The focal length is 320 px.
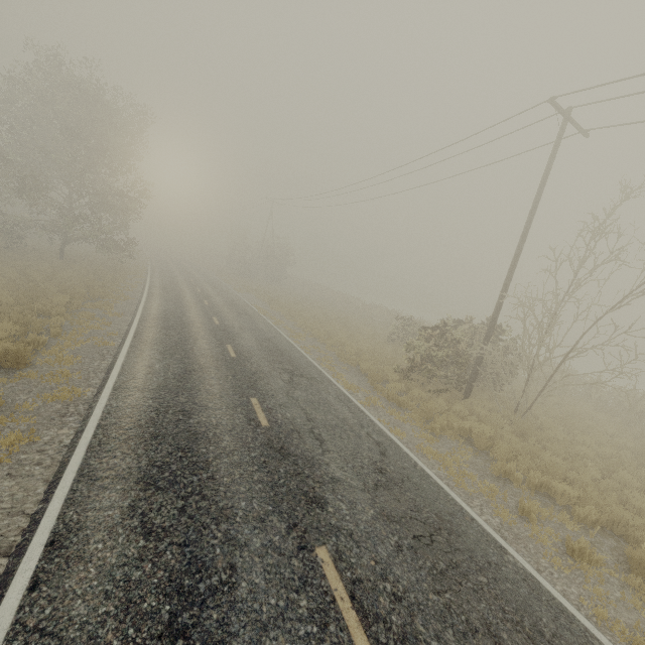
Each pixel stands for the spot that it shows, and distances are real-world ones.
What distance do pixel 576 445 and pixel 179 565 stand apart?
12.8 metres

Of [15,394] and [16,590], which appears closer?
[16,590]

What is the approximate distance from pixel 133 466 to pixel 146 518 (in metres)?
1.30

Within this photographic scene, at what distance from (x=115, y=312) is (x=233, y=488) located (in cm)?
1283

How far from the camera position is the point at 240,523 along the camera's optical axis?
501 cm

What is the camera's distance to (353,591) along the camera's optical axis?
4.33 m

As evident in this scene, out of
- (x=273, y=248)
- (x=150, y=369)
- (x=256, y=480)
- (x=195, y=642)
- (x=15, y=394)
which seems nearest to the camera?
(x=195, y=642)

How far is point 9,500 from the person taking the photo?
4.82m

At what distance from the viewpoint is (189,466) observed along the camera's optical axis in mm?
6039

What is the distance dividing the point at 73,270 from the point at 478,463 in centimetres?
2719

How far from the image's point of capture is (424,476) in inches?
298

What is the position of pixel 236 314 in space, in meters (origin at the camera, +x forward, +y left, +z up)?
(20.06, 5.36, 0.47)

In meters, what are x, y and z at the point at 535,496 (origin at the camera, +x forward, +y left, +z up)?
(8.10, -5.35, -4.37)

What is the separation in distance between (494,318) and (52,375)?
15320 millimetres

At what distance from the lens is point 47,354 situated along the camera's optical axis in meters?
9.59

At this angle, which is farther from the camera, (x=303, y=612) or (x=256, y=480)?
(x=256, y=480)

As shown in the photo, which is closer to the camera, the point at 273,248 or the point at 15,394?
the point at 15,394

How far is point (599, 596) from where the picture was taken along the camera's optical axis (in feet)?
18.1

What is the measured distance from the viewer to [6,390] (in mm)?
7531

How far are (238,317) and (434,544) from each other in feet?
52.5

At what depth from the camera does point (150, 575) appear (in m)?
4.01

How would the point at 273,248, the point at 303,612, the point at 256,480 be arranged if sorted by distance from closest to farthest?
1. the point at 303,612
2. the point at 256,480
3. the point at 273,248
